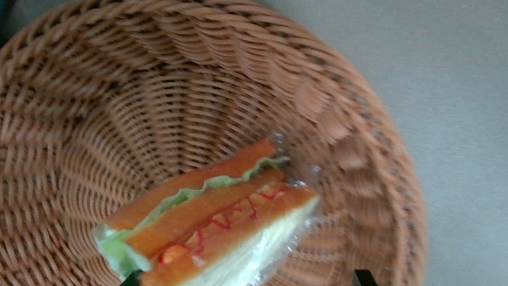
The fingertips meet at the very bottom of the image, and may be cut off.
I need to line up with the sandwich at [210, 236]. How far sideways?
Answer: Left 0.019 meters
